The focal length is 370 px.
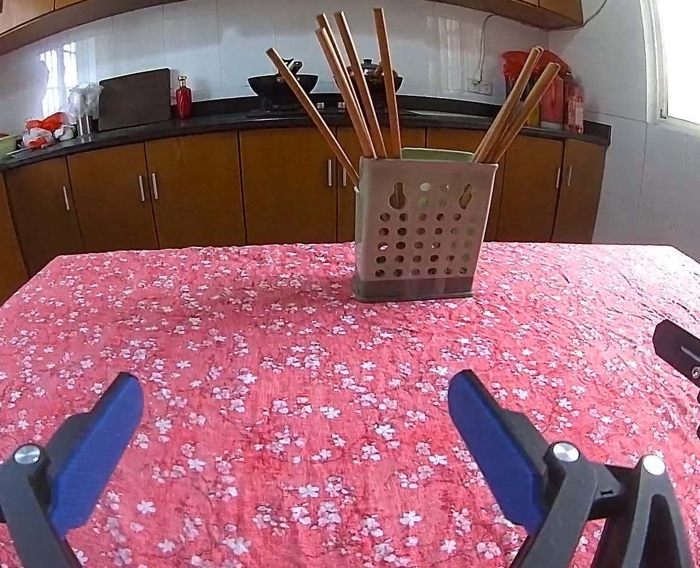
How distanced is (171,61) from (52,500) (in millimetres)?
2101

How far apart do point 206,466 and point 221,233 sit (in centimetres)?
137.9

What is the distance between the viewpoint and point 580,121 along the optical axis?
5.281 feet

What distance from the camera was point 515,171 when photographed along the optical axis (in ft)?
5.225

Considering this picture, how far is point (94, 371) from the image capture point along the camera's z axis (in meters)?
0.248

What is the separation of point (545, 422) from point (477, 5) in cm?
224.9

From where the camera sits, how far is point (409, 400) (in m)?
0.256

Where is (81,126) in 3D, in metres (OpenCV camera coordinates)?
(-1.400, -0.846, 1.457)

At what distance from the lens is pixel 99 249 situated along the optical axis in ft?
4.454

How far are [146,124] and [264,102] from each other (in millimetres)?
647

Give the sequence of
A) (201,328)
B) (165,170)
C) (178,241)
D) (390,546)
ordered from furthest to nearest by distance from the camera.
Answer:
(178,241) > (165,170) > (201,328) > (390,546)

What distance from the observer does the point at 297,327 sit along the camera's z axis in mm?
332

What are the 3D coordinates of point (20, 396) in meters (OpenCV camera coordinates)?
(-0.262, 0.097, 0.202)

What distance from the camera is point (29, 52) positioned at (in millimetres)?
1232

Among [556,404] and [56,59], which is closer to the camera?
[556,404]

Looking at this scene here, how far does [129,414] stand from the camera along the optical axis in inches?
3.59

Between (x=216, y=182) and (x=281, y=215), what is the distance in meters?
0.302

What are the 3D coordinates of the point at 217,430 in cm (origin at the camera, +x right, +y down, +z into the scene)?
(-8.4, 9.7, 21.9)

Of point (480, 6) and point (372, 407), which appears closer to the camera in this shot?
point (372, 407)

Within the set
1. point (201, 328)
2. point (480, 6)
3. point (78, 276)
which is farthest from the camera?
point (480, 6)

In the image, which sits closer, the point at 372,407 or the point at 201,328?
the point at 372,407

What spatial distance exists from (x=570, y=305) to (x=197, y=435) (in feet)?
1.322

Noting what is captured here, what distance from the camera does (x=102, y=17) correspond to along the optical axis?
128.0 centimetres
